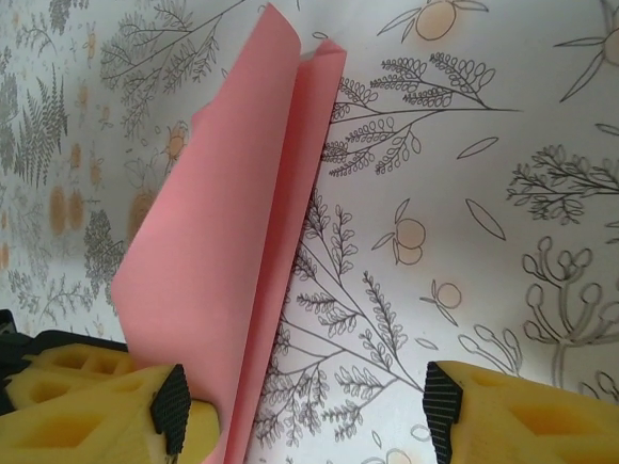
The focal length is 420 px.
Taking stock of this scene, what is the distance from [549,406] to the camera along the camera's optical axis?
0.07 meters

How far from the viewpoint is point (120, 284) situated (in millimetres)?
128

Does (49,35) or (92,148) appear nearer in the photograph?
(92,148)

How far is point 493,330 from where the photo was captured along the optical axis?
0.352 ft

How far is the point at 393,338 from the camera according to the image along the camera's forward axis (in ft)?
0.42

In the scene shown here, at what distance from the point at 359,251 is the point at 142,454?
0.277 feet

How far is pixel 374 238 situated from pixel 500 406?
6.8 centimetres

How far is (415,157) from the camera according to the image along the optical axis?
120 mm

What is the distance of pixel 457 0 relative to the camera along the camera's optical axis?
0.11m

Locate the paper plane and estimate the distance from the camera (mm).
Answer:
[235,235], 127 mm

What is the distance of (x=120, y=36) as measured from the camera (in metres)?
0.25

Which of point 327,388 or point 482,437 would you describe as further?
point 327,388

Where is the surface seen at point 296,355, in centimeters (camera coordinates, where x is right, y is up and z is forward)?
(-0.5, -4.5, 15.4)

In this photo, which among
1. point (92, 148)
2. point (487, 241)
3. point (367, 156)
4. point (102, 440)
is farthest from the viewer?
point (92, 148)

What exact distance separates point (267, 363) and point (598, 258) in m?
0.11

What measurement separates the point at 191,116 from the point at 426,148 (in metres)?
0.12

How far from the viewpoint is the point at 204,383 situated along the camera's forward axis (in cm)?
14.0

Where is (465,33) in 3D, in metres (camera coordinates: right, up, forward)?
(0.042, 0.053, 0.110)
